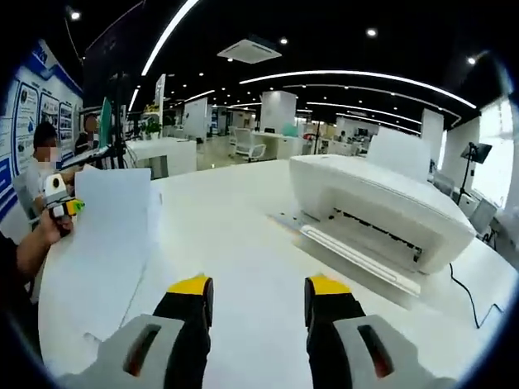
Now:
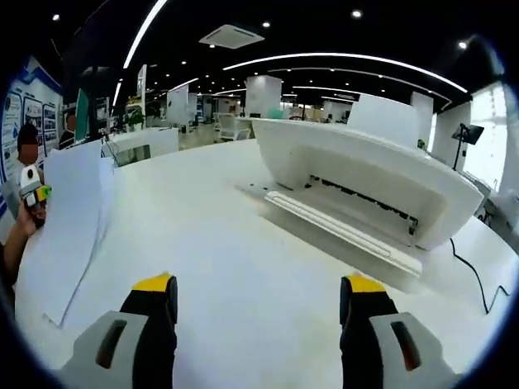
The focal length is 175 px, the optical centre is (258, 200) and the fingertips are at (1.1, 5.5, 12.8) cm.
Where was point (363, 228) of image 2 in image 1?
[376, 257]
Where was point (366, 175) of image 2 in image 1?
[380, 212]
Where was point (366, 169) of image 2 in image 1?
[380, 208]
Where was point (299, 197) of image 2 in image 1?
[327, 230]
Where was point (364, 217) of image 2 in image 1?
[377, 247]
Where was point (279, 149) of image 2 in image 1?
[311, 188]
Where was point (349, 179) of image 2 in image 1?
[366, 213]
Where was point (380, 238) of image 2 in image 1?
[389, 265]
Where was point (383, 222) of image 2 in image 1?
[393, 251]
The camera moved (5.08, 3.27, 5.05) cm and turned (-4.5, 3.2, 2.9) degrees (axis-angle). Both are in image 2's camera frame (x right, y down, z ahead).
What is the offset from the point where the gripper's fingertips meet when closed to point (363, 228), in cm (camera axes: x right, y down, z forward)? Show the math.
In image 1: (376, 257)
Lens distortion: too large to triangulate
Depth by eye ≈ 23.4 cm
Right of the camera ≈ 16.3 cm
Down from the camera ≈ 4.4 cm
Offset = (right, down, depth) - fingertips = (16.3, 4.4, 23.4) - (1.1, 5.5, 12.8) = (15.2, -1.1, 10.6) cm
Between the fingers? no
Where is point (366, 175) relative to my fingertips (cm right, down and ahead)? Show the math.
In image 1: (380, 212)
Lens distortion: too large to triangulate
Depth by eye ≈ 24.5 cm
Right of the camera ≈ 17.7 cm
Down from the camera ≈ -4.0 cm
Offset = (right, down, depth) - fingertips = (17.7, -4.0, 24.5) - (1.1, 5.5, 12.8) = (16.6, -9.5, 11.7) cm
Between the fingers? no
